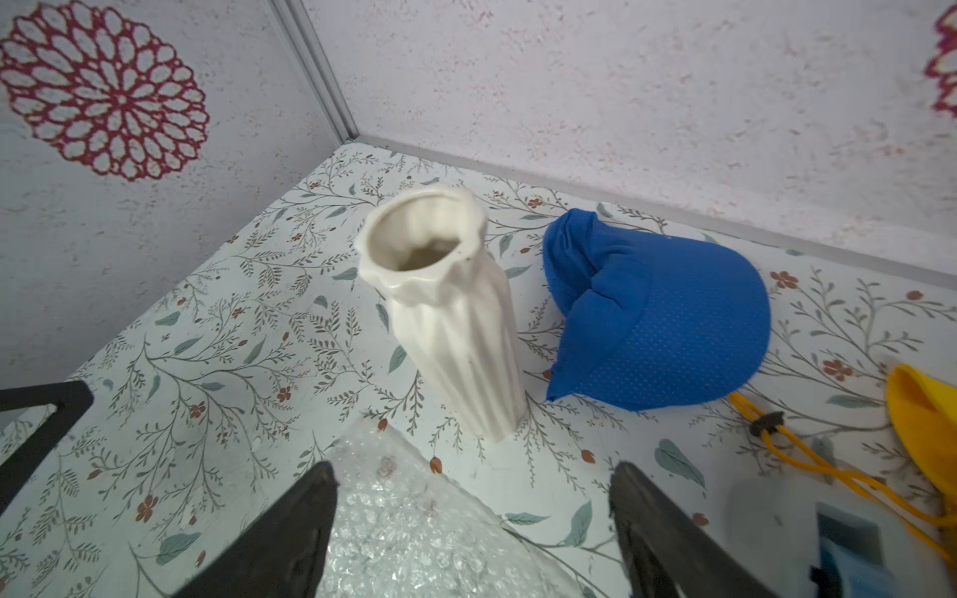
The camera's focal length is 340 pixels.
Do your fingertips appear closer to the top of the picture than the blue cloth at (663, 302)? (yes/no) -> No.
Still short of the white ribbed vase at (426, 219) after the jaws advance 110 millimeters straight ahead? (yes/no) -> No.
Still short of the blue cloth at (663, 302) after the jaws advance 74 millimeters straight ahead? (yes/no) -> Yes.
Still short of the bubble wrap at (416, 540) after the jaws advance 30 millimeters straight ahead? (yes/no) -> Yes.
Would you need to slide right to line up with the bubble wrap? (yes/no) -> No.
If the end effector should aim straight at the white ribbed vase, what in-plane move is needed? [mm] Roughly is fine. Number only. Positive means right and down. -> [-22, -49]
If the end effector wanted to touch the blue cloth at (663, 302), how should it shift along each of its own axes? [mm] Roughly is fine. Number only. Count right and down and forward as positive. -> [139, 29, 159]
